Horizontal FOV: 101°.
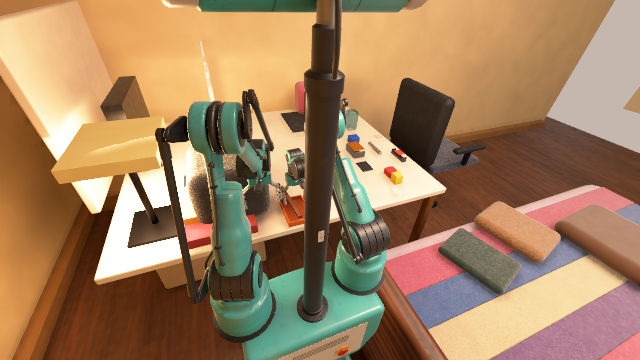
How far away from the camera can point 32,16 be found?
1050mm

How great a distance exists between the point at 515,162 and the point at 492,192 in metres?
0.871

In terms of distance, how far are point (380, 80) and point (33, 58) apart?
2.471 meters

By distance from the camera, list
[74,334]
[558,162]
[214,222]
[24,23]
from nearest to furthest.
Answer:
[214,222]
[24,23]
[74,334]
[558,162]

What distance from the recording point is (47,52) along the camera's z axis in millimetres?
1101

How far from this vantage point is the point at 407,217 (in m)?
2.424

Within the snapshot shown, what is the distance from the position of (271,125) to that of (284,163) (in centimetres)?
56.0

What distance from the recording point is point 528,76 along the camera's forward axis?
11.528 feet

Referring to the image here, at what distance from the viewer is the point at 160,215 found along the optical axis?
4.119 ft

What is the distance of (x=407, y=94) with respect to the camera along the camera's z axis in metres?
2.120

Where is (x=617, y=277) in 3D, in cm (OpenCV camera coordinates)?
(154.7, 50.7, 137.5)

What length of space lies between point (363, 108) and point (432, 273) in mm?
1931

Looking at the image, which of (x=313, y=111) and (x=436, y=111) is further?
(x=436, y=111)

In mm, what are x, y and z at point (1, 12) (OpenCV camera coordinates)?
(-1820, -957, 1511)

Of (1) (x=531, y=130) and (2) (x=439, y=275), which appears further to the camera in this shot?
(1) (x=531, y=130)

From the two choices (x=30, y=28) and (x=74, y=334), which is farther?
(x=74, y=334)

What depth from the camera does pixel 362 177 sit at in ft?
5.242

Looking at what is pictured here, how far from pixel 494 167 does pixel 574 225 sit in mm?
1806

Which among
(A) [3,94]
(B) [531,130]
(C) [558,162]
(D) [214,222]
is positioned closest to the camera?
(D) [214,222]

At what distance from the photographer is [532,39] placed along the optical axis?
3158 mm

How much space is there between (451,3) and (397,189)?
215.0 centimetres

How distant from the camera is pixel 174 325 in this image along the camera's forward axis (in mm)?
1595

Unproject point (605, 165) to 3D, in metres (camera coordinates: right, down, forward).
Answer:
(3.591, -0.182, 3.325)
